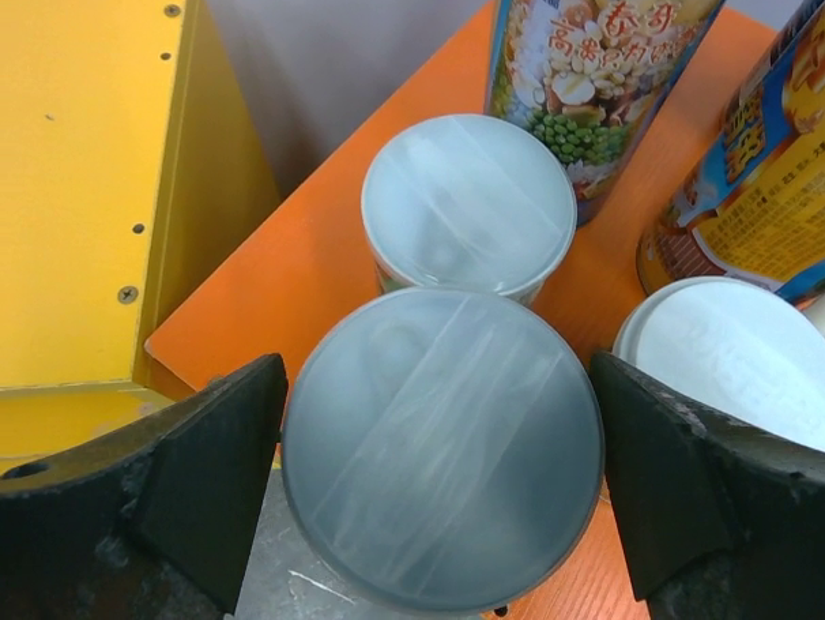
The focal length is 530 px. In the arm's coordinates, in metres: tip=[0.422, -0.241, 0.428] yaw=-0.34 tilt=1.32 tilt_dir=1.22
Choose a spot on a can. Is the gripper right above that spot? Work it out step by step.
Can: pixel (772, 211)
Spot straight below the gripper: (435, 360)
Offset right in the picture: about 0.099 m
Offset up in the picture: about 0.043 m
Picture right, in the arm's axes = (cos(yaw), sin(yaw)) = (cos(-0.34), sin(-0.34)) = (0.943, -0.333)
Picture up, in the arm's axes = (-sin(yaw), cos(yaw)) = (0.333, 0.943)
Move = offset right * picture right + offset up * picture up = 0.099 * (0.943, -0.333) + 0.043 * (0.333, 0.943) = (0.108, 0.008) m
Goal = tip + move = (0.422, -0.241) + (0.108, 0.008) = (0.530, -0.233) m
Length of the move = sqrt(0.108^2 + 0.008^2) = 0.108 m
Lined up (within 0.02 m)? 0.108 >= 0.02, so no
